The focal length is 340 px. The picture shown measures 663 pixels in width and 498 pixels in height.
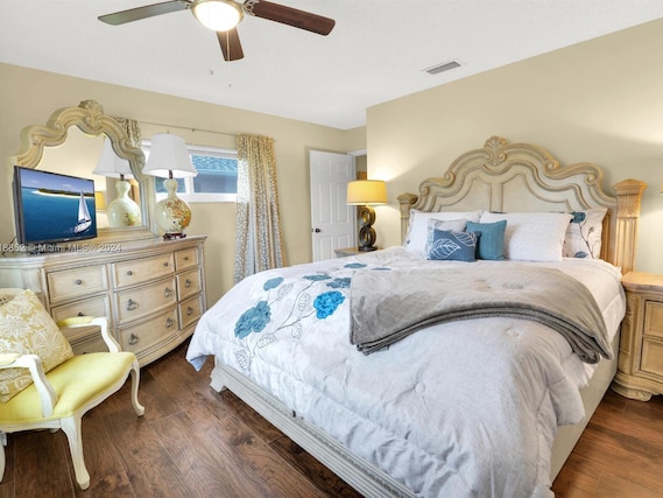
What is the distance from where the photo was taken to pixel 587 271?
2.01 m

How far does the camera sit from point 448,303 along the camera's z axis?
4.12 feet

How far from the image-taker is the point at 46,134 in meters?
2.50

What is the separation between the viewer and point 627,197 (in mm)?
2311

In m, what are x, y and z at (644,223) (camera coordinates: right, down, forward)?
(2.27, -0.18, 2.37)

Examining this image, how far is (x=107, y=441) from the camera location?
1.90 meters

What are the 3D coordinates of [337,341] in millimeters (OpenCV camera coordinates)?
(29, 400, 1479)

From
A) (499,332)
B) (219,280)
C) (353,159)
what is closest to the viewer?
(499,332)

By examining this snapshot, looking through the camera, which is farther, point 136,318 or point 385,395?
point 136,318

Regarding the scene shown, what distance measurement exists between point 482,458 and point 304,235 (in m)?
4.04

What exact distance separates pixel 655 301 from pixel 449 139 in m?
2.20

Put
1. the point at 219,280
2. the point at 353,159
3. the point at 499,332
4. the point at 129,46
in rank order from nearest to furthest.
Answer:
the point at 499,332
the point at 129,46
the point at 219,280
the point at 353,159

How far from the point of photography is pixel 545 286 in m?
1.41

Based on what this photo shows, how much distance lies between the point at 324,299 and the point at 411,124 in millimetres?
2798

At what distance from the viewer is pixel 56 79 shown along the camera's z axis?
9.54 ft

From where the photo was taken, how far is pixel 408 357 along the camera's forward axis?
1233mm

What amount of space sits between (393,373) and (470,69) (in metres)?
2.97

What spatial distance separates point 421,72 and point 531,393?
295 cm

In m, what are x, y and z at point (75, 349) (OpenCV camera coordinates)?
(-1.68, 0.66, 2.32)

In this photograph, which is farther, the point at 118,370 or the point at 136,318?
the point at 136,318

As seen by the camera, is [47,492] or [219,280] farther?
[219,280]

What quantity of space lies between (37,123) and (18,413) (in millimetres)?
2383

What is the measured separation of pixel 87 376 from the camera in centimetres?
176
